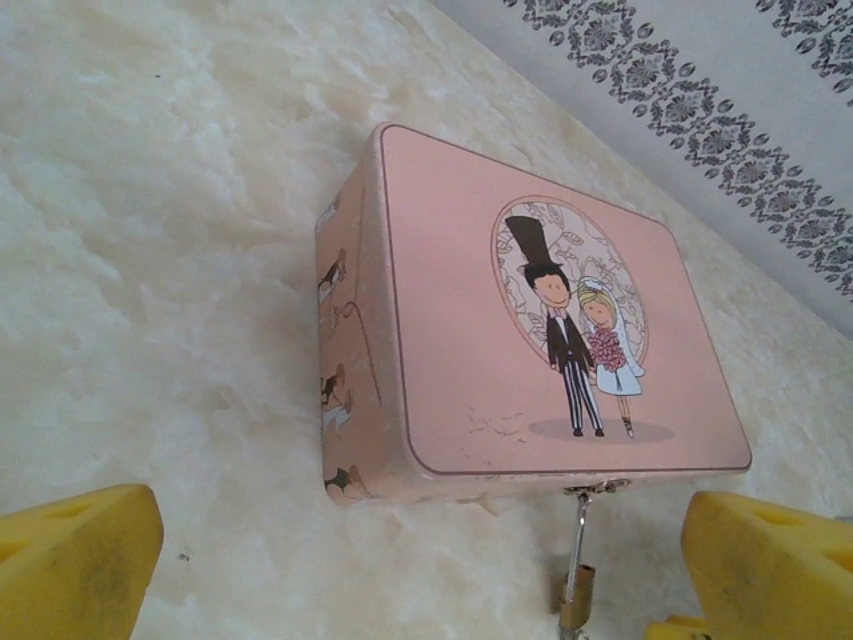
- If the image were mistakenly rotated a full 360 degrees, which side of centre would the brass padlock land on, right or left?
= right
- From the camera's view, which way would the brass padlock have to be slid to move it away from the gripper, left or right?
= right
